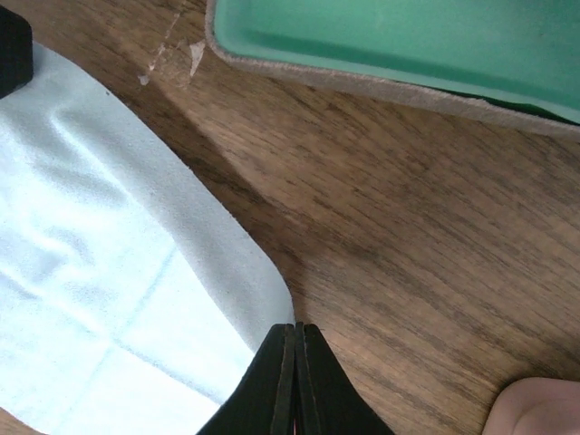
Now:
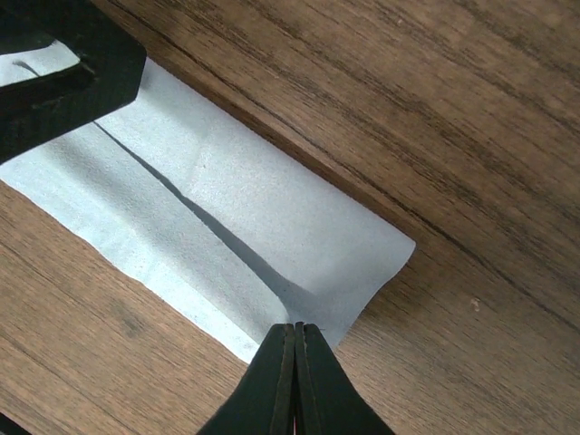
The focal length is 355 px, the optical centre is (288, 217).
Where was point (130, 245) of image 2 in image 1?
[44, 410]
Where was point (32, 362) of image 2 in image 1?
out of view
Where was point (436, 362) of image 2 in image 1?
out of view
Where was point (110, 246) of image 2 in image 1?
[24, 412]
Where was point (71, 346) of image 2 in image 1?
out of view
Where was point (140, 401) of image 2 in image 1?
out of view
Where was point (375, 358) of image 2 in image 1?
out of view
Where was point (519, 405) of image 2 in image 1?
out of view
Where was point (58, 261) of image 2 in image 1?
out of view
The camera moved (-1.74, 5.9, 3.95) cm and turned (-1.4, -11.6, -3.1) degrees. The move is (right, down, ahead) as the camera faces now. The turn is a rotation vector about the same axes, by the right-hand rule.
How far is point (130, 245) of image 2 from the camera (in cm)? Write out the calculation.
Match in image 1: (44, 410)
Lens distortion: small
Without the rotation = (44, 410) rotated by (1.4, 11.6, 3.1) degrees = (132, 369)
Disparity in y = 369 − 245 = 124 px
Pixels from centre = 369 − 217 = 152 px
Depth = (focal length × move down − pixels from centre × move ahead) ÷ disparity = (355 × 5.9 − 152 × 3.95) ÷ 124 = (2094.5 − 600.4) ÷ 124 = 1494.1 ÷ 124 = 12.0 cm
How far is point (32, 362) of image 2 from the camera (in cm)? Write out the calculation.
Match in image 1: out of view, so can't triangulate
Depth ≈ 14.6 cm
